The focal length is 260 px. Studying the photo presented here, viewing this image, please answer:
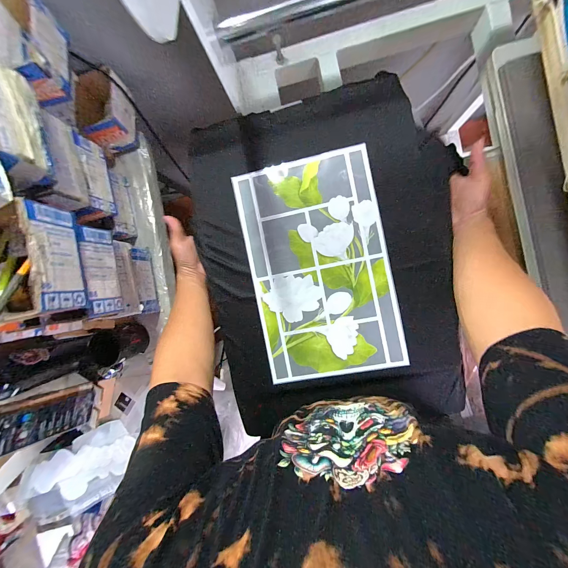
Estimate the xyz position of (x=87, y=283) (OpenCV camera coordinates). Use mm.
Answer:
(-309, 0, 406)

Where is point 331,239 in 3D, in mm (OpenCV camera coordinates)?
(83, -77, 453)

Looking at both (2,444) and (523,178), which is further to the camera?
(2,444)

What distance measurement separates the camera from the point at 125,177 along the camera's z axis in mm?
649

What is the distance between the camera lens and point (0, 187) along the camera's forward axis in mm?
316

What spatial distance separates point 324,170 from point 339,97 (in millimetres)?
138

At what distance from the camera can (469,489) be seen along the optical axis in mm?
190

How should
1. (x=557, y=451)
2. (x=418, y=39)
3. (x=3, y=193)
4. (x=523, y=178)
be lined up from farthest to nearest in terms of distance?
1. (x=418, y=39)
2. (x=523, y=178)
3. (x=3, y=193)
4. (x=557, y=451)

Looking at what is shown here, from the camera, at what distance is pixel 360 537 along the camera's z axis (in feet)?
0.589

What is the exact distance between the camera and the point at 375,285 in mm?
443

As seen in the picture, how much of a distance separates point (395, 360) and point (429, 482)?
254mm

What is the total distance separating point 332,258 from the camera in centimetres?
45.3

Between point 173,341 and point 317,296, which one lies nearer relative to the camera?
point 173,341

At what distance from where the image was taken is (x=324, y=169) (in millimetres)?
453

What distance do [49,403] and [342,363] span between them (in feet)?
2.011

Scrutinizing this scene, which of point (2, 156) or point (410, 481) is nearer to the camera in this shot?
point (410, 481)

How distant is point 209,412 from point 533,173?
2.013 ft

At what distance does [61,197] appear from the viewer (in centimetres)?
42.6

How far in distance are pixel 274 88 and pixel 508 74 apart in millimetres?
435

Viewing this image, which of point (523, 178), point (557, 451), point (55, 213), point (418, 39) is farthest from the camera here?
point (418, 39)

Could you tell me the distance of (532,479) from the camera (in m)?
0.181

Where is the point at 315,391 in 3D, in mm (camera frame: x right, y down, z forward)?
(62, 213, 511)

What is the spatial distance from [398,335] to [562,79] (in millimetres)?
394
